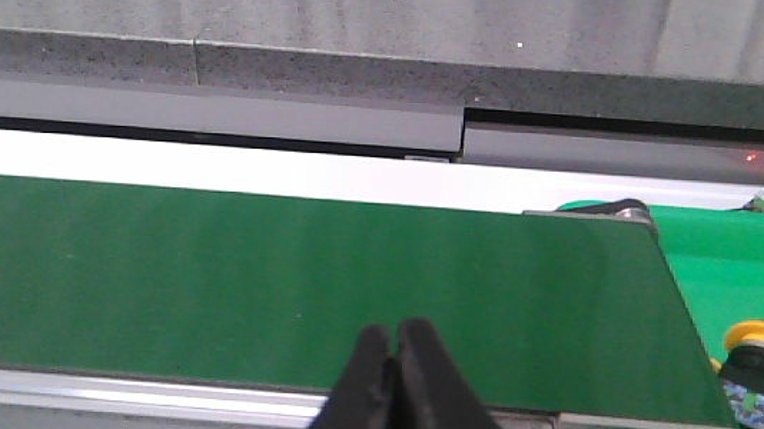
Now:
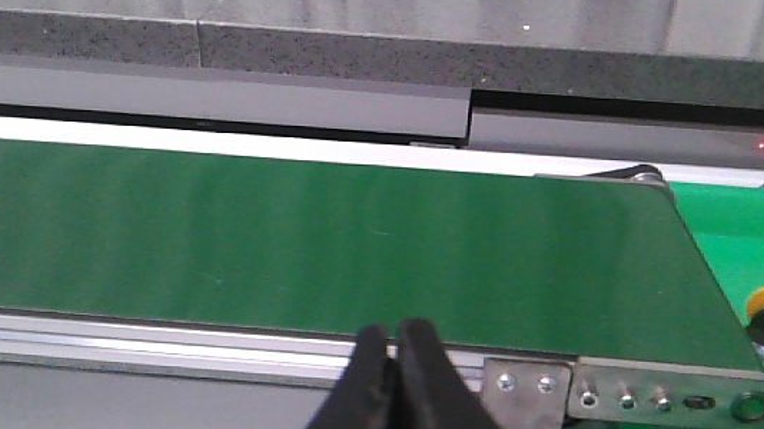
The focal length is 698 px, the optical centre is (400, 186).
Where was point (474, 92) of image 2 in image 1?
[467, 109]
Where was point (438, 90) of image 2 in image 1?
[432, 107]
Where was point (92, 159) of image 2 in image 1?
[94, 195]
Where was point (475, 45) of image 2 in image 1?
[468, 64]
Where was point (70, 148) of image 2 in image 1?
[72, 182]
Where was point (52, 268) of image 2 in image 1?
[59, 320]
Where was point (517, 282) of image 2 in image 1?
[503, 332]
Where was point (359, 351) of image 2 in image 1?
on the gripper
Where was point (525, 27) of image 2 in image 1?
[518, 45]
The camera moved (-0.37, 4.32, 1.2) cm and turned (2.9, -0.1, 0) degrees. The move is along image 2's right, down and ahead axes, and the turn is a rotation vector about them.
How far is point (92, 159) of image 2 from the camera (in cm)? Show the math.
In image 1: (94, 195)
Lens distortion: small
Corrected for the turn = (94, 195) rotated by (-2.9, 0.1, 0) degrees = (95, 230)
Parallax in y = 230 - 159 = 71 px
Pixels from centre = 230 - 186 = 44 px
Depth = (focal length · move down - pixels from centre · move ahead) / parallax = (698 · 4.32 - 44 · 1.2) / 71 = (3015.36 - 52.8) / 71 = 2962.56 / 71 = 41.7 cm
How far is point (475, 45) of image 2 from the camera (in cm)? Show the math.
In image 1: (468, 64)
Lens distortion: small
Corrected for the turn = (468, 64) rotated by (-2.9, 0.1, 0) degrees = (469, 100)
Parallax in y = 100 - 45 = 55 px
Pixels from centre = 100 - 186 = -86 px
Depth = (focal length · move down - pixels from centre · move ahead) / parallax = (698 · 4.32 - (-86) · 1.2) / 55 = (3015.36 - (-103.2)) / 55 = 3118.56 / 55 = 56.7 cm
